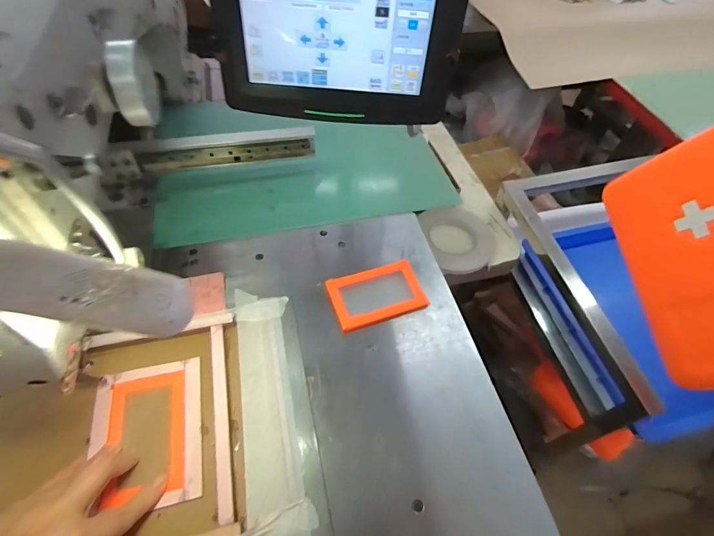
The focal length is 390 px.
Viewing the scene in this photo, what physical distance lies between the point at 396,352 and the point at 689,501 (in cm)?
109.8

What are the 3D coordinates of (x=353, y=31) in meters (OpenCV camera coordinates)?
(-0.003, -0.197, 0.323)

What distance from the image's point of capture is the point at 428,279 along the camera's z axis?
46.7 cm

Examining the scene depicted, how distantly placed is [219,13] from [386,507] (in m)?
0.430

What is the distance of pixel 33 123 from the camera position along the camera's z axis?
236 mm

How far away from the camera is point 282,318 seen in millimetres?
420

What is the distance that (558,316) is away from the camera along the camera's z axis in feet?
2.092

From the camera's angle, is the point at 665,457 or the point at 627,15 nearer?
the point at 665,457

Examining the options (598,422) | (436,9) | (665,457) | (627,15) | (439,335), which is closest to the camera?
(436,9)

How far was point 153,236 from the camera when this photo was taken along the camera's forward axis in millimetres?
473

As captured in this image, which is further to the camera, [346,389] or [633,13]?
[633,13]

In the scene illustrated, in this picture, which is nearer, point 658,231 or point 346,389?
point 346,389

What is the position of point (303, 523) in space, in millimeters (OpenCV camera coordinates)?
(-44, 206, 312)

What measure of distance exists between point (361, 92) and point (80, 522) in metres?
0.396

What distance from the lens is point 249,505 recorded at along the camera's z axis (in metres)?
0.317

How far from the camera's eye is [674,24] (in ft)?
3.592

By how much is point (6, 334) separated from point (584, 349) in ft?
2.208

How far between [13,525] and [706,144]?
25.38 inches

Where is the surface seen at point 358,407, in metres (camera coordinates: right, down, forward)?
(0.002, 0.135, 0.375)

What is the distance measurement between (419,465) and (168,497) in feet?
0.696

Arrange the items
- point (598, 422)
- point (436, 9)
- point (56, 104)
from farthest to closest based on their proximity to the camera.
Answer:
point (598, 422)
point (436, 9)
point (56, 104)

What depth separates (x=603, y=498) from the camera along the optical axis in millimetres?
1030

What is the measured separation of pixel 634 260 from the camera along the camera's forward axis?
1.508 feet
